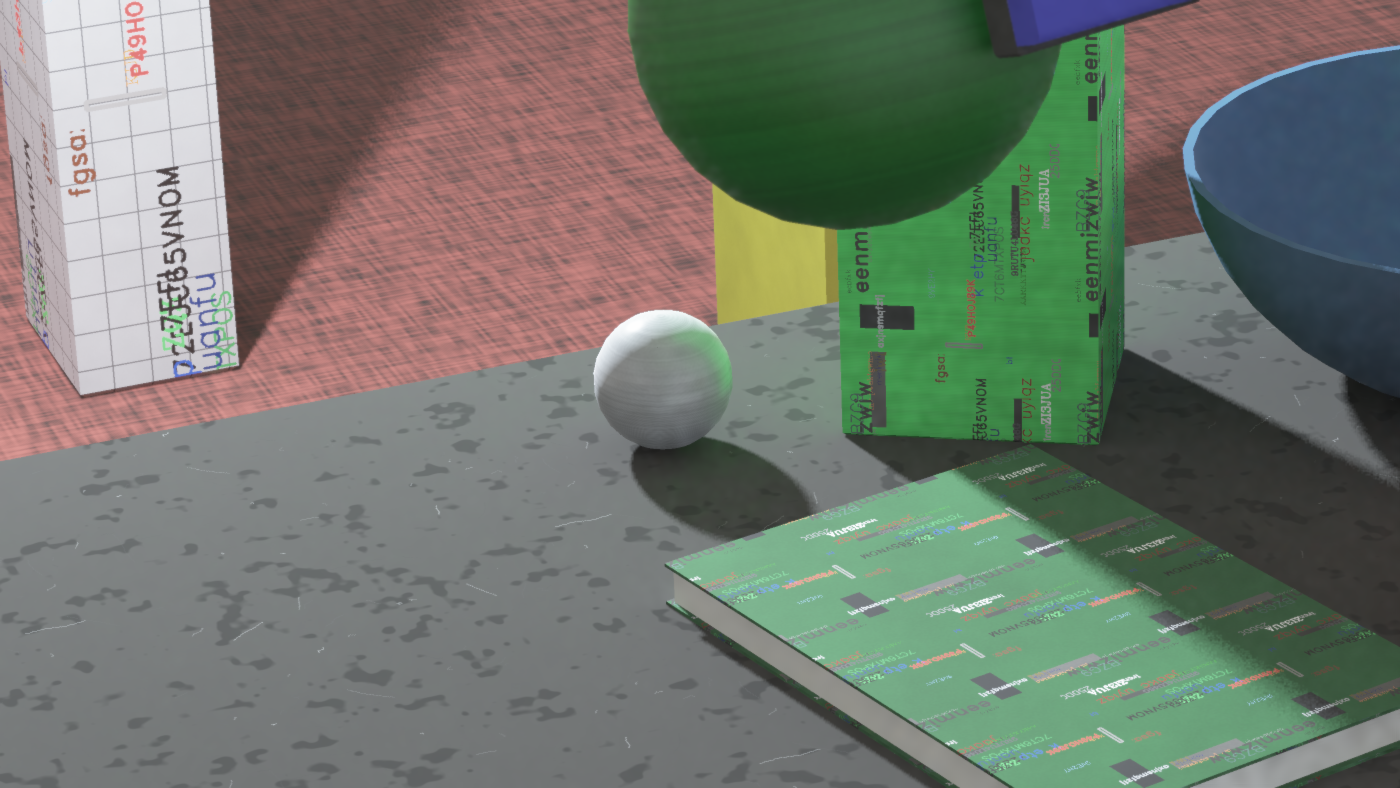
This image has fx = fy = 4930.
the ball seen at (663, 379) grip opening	4 cm
